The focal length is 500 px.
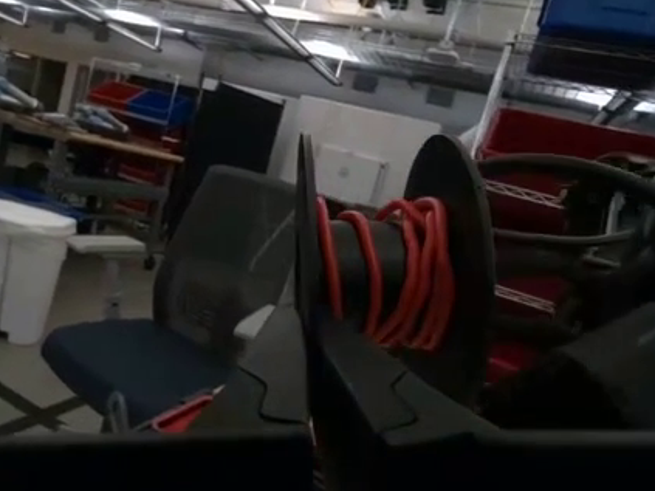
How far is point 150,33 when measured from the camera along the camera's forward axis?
5276mm

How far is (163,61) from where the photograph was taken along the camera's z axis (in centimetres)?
535.1

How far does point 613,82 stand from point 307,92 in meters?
3.650

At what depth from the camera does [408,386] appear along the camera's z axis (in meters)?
0.071

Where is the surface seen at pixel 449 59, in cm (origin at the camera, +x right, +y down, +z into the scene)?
(101.9, -157.2, 438.0)

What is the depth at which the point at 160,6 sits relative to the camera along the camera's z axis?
16.907 ft

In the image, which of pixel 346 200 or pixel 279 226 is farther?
pixel 346 200

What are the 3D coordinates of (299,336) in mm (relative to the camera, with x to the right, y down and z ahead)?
(-5, 16, 88)

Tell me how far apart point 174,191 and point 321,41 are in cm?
219.3

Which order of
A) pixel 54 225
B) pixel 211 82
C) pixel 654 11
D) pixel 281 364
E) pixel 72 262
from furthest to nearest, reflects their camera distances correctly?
pixel 211 82 > pixel 72 262 > pixel 54 225 > pixel 654 11 > pixel 281 364

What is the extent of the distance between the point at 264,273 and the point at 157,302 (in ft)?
1.357

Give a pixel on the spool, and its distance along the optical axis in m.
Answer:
(395,278), 0.130 m

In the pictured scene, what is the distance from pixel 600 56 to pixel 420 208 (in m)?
1.865

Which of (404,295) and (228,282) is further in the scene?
(228,282)

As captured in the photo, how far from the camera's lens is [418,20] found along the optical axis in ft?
13.879

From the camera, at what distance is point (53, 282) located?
224.1cm

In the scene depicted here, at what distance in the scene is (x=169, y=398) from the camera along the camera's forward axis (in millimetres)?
1166

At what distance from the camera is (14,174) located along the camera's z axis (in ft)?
10.554
